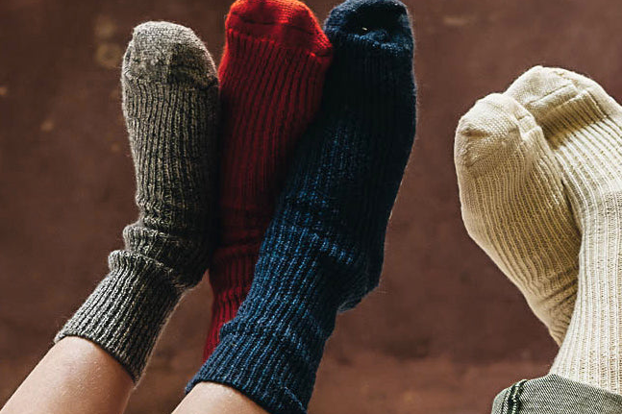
**Question:** How wide should I open the fingers to get around the navy blue knit sock at (326, 213)? Use cm. A rough figure will do. Spell it out.
**Answer:** eight centimetres

**Question:** Need depth of the cream white knit sock at (616, 234) from the camera. Use cm. A rough figure will do. Spell it out.
**Answer:** ninety-one centimetres

